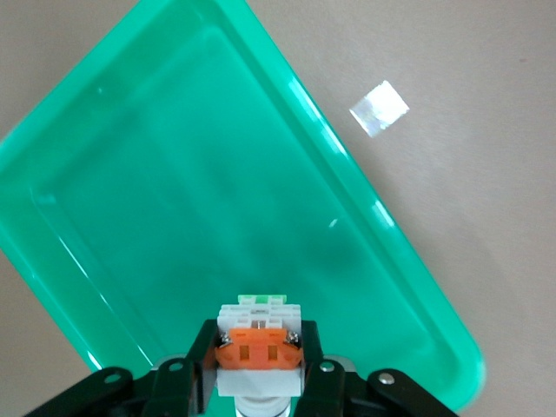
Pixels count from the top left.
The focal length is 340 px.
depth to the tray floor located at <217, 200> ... 25 cm
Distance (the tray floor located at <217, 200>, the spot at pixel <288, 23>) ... 13 cm
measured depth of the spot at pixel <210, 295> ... 27 cm
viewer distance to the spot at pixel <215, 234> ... 26 cm
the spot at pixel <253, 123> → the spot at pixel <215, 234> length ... 9 cm
